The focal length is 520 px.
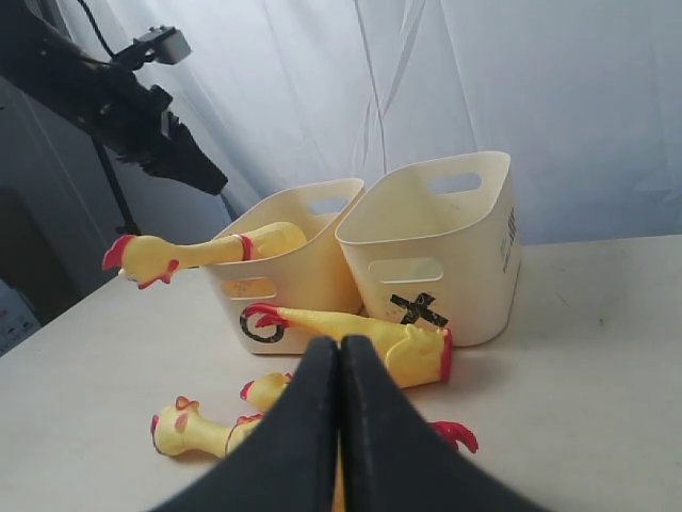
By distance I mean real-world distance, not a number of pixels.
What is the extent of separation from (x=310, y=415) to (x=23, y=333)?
74.37 inches

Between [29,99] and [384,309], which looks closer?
[384,309]

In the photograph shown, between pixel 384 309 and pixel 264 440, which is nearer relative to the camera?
pixel 264 440

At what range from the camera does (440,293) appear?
537mm

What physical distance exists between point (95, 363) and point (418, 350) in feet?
1.778

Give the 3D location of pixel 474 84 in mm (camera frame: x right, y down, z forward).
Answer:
(202, -222, 786)

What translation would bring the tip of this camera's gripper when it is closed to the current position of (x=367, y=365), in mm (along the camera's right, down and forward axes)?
(4, -9, -21)

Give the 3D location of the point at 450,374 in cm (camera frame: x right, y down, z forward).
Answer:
(11.2, 14.3, 53.4)

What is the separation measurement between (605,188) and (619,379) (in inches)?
15.43

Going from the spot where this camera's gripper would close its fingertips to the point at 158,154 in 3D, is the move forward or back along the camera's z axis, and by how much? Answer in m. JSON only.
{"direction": "forward", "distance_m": 0.358}

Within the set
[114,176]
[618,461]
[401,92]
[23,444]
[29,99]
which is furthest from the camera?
[29,99]

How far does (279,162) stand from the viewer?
41.02 inches

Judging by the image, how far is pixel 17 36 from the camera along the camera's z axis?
388 mm

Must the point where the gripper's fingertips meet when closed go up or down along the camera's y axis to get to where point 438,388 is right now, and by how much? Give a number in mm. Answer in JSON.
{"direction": "down", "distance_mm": 120}

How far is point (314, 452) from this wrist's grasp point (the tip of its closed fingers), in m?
0.048

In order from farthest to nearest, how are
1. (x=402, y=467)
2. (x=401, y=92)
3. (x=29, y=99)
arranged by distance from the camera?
(x=29, y=99) → (x=401, y=92) → (x=402, y=467)

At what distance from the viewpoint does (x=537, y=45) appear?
0.723 m

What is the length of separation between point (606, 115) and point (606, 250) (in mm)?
198

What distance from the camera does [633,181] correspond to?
75.0 centimetres

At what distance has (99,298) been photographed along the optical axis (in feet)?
3.470

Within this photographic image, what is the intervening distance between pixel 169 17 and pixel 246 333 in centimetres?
67.3

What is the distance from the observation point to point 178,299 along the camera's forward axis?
93.0 centimetres

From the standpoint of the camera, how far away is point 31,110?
164.9 centimetres

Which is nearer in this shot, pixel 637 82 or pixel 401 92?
pixel 637 82

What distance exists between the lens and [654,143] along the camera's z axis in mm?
714

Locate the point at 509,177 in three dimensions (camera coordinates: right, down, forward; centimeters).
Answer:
(19.9, -6.5, 61.3)

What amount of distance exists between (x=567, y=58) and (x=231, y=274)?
52.8cm
